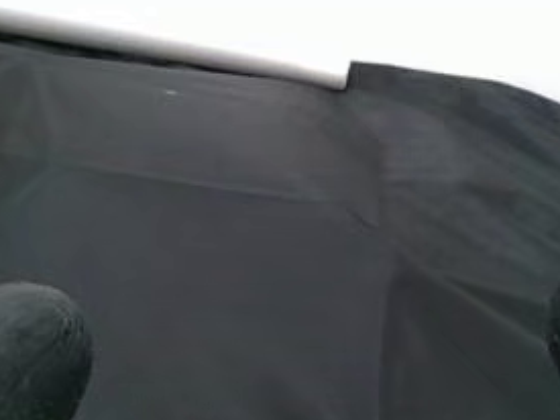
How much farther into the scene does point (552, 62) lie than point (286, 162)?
165 mm

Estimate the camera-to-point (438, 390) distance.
233 mm

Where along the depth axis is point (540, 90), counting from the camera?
559 mm

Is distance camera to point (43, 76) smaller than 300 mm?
no

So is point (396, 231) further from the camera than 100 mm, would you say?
yes

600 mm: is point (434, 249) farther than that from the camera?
no

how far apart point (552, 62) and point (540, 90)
20 mm

